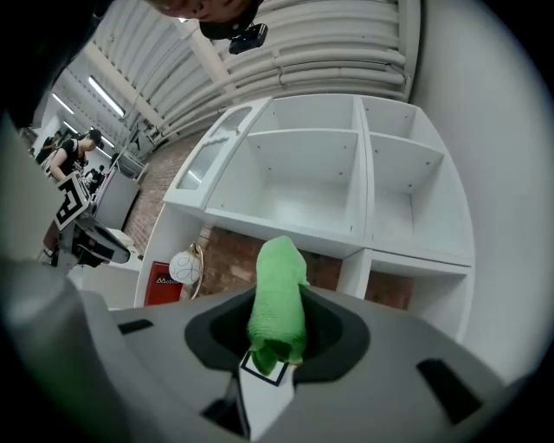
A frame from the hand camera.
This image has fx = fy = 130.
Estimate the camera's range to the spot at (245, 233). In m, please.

0.519 m

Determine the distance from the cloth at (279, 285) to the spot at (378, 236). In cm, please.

49.5 cm

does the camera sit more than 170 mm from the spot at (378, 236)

yes

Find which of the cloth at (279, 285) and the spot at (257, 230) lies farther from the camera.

the spot at (257, 230)

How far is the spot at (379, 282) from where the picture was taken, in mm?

400 mm

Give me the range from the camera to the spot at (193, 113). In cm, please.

130.2 cm

